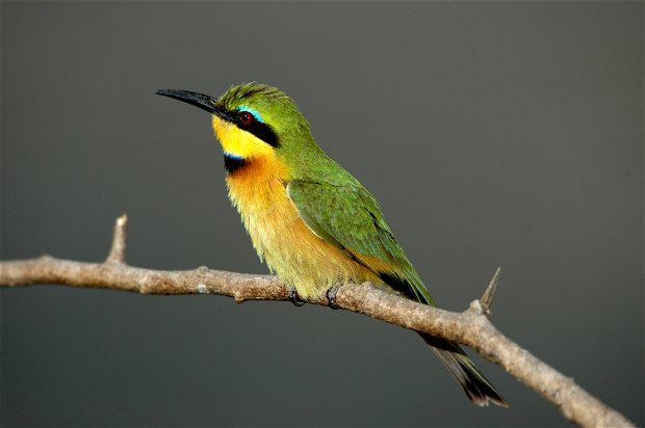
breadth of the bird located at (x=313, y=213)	4 cm
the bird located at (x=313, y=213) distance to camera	36 cm
